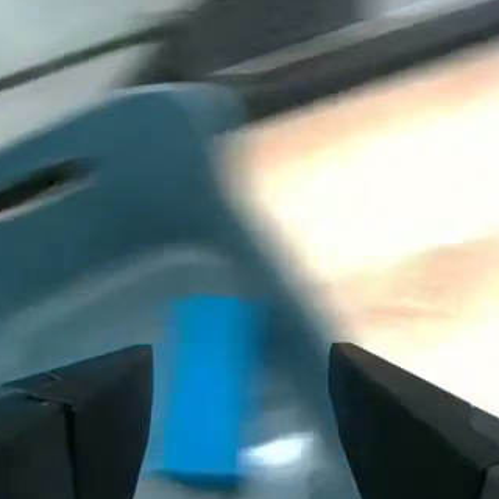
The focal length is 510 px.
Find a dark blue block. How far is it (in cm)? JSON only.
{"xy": [205, 384], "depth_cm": 17.8}
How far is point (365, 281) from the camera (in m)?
0.22
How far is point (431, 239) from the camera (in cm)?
22.4
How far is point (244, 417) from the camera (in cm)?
17.5
